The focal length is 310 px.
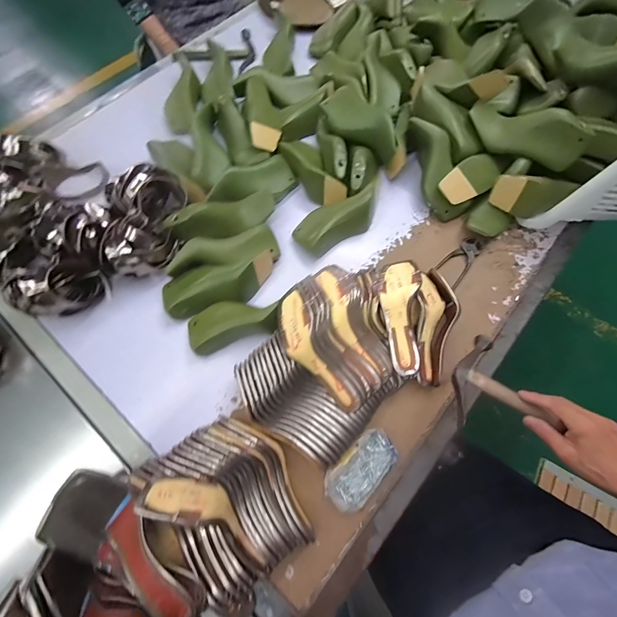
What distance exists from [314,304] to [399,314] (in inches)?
6.28

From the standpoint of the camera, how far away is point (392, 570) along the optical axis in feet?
1.796

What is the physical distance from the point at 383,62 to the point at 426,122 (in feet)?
0.972

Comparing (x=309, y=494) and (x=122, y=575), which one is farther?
(x=309, y=494)

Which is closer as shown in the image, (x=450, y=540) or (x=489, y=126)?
(x=450, y=540)

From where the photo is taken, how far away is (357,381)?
510mm

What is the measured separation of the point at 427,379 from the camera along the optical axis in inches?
21.75

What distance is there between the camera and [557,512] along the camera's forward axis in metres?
0.520

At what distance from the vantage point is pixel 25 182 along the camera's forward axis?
62.7 centimetres

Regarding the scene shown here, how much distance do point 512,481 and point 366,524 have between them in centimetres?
28.2

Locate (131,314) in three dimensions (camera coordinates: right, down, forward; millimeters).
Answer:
(-373, 13, 656)

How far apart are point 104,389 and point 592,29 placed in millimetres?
1297

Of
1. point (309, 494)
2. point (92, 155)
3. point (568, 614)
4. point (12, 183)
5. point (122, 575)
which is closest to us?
point (568, 614)

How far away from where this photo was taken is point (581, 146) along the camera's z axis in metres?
0.592

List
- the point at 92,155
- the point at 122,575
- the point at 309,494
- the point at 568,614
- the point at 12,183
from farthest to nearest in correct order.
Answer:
the point at 92,155
the point at 12,183
the point at 309,494
the point at 122,575
the point at 568,614

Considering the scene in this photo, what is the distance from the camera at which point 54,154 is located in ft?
2.401

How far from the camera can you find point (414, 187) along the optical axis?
2.470ft

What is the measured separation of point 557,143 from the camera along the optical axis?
605 millimetres

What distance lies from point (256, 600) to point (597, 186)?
91.4 centimetres

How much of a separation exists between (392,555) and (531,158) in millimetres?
815

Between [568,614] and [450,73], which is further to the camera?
[450,73]

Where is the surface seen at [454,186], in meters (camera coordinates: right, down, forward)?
(0.313, -0.261, 0.668)

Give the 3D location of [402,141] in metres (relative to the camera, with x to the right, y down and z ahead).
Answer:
(0.216, -0.383, 0.715)
